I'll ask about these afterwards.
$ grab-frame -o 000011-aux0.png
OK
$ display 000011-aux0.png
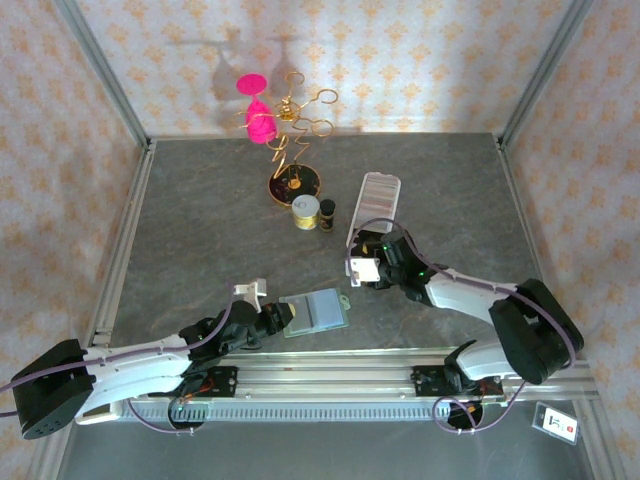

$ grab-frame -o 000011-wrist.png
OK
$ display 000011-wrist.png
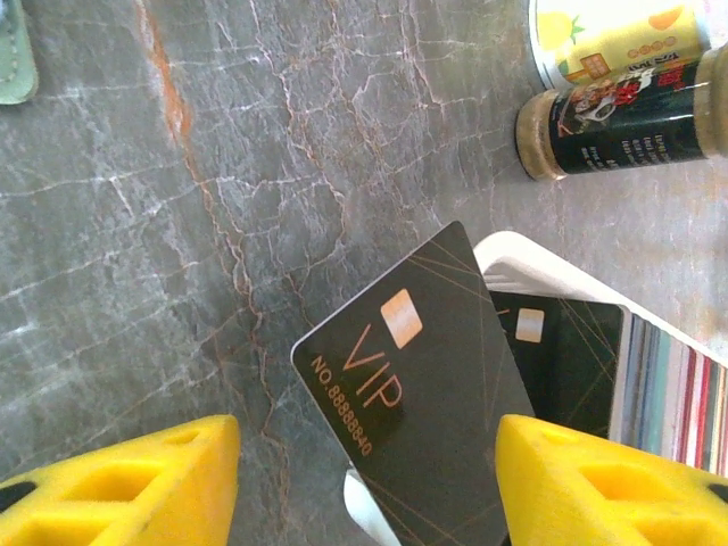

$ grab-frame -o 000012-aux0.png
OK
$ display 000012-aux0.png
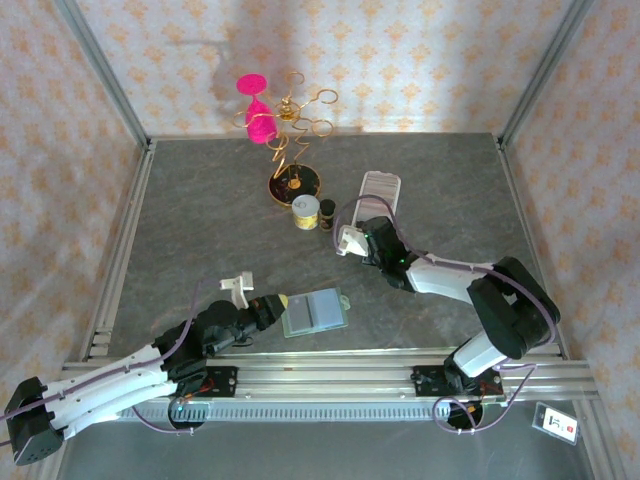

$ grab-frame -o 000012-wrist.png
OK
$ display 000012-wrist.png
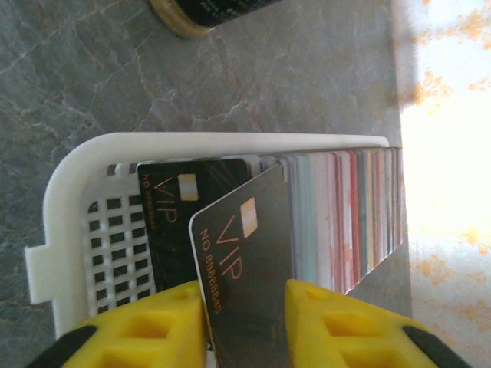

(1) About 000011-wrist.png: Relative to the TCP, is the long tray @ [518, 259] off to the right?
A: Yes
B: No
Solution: A
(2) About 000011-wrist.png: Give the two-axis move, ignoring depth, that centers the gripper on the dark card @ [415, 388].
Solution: right: 1.0 centimeters, up: 0.4 centimeters
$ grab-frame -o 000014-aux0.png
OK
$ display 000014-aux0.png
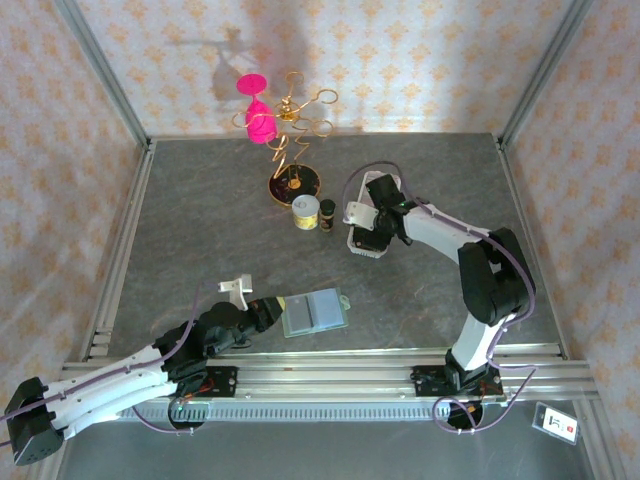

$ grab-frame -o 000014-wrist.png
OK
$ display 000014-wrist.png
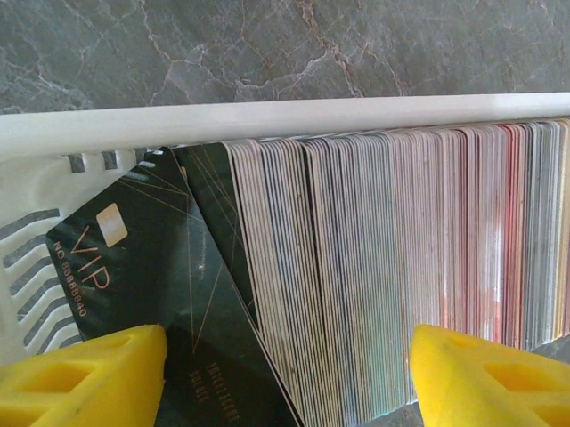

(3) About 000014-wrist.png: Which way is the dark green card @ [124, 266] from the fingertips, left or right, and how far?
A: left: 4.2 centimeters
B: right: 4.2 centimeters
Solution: A
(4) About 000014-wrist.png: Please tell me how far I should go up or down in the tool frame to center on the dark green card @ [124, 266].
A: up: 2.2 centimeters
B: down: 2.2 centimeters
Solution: A
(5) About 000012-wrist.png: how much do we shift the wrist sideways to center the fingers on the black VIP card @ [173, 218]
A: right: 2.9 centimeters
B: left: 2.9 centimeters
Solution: B
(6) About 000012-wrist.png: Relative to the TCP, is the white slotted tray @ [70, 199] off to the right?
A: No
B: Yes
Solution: A
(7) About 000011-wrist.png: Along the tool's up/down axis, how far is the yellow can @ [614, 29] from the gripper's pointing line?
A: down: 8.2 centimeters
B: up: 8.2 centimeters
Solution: B
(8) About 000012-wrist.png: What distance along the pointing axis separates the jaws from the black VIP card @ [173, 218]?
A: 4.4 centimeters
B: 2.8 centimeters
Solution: B
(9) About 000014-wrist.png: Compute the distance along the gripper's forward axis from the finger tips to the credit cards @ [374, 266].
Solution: 0.8 centimeters
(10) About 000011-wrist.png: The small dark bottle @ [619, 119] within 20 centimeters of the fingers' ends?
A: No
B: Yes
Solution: B
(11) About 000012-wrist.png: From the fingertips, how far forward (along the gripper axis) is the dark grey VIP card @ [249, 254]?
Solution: 1.3 centimeters
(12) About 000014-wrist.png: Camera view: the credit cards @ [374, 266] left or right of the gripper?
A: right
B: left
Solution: A
